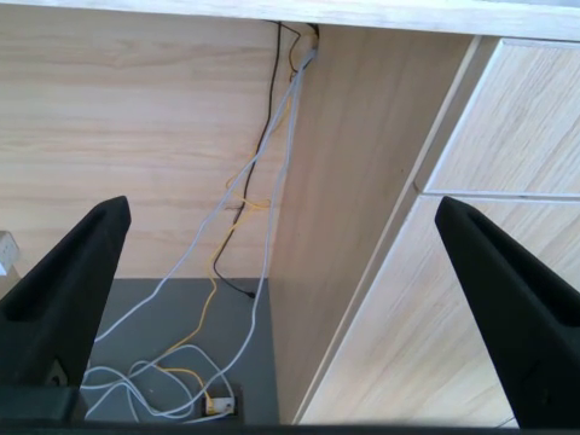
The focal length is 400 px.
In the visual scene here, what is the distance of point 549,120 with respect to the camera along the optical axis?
323 mm

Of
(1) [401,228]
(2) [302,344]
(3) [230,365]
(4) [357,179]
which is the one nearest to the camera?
(1) [401,228]

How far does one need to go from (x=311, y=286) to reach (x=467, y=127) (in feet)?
1.388

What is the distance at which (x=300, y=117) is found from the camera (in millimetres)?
788

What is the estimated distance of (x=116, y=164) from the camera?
2.845 ft

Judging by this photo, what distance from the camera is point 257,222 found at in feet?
3.376

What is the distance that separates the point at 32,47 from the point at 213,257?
653 millimetres

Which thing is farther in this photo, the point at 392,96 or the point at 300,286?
the point at 300,286

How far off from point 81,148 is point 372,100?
0.660m

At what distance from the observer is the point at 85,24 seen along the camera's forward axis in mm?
660

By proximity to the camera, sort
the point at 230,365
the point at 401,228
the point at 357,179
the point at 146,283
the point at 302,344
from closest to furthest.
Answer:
1. the point at 401,228
2. the point at 357,179
3. the point at 302,344
4. the point at 230,365
5. the point at 146,283

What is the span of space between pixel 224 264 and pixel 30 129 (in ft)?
1.934

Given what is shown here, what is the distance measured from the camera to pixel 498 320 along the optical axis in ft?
0.333

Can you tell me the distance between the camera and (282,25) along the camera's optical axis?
2.260 ft

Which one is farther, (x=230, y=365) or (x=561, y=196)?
(x=230, y=365)

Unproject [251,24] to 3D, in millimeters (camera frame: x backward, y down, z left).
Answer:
(-697, -336, 68)

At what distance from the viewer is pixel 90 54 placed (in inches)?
27.33

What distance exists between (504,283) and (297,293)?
2.311 ft

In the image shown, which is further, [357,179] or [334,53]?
[334,53]

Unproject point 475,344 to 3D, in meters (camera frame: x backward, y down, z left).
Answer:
(-0.571, 0.178, -0.256)

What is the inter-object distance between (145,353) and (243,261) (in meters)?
0.359

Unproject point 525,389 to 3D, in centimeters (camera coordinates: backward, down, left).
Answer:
(-9.2, 3.8, -5.2)

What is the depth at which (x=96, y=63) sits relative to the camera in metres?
0.707
